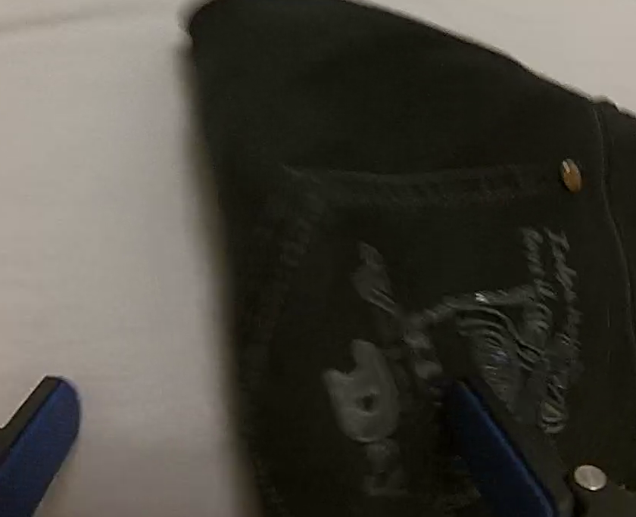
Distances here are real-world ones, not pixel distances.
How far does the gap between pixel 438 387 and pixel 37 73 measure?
0.150 metres

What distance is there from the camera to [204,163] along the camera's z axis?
0.448 feet

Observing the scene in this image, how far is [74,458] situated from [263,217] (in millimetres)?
78

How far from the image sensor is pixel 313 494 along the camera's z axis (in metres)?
0.101

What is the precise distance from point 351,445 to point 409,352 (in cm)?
2.8

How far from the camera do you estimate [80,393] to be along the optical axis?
102 mm

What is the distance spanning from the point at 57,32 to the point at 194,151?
2.66 inches

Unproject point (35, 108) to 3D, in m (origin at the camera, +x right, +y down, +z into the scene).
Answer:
(-0.083, -0.045, 0.116)

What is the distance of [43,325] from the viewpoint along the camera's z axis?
102mm

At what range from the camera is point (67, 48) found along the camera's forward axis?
0.419ft

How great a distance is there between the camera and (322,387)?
107 millimetres

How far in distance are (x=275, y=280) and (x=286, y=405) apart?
3.0cm

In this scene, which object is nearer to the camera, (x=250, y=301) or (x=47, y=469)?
(x=47, y=469)

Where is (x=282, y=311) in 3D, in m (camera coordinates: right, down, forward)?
(-0.008, 0.013, 0.111)

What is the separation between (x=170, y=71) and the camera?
0.141 metres

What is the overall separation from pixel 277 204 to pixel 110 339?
0.055 meters

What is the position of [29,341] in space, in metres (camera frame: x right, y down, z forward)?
(-0.071, 0.022, 0.099)

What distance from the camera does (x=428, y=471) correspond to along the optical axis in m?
0.108

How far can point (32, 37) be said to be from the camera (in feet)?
0.405

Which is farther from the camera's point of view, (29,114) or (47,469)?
(29,114)
